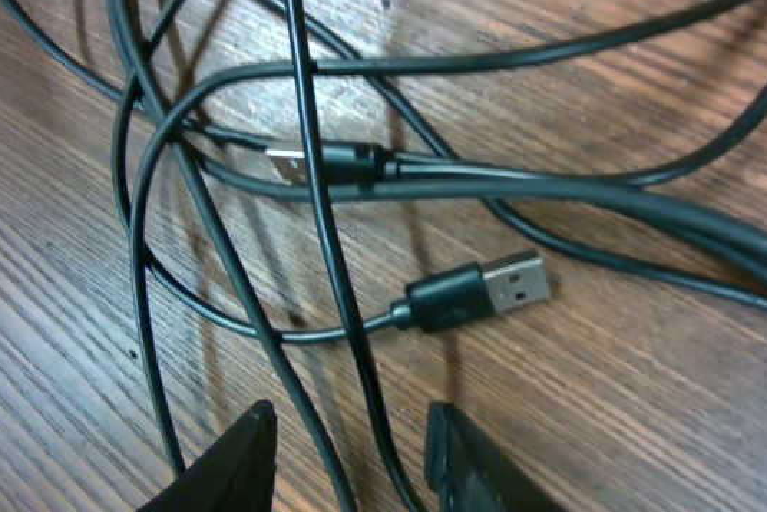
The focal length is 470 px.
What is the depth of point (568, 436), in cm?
10.4
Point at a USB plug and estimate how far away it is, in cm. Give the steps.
Position in the image: (463, 296)
Edge pixels: (394, 316), (543, 270)
Apparent size = √((543 - 394)² + (316 - 270)²) = 156 px
Actual size ≈ 3.4 cm
Depth = focal length · actual size / apparent size = 470 · 3.4 / 156 = 10.2 cm
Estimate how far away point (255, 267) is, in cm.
12.9
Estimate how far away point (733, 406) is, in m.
0.095
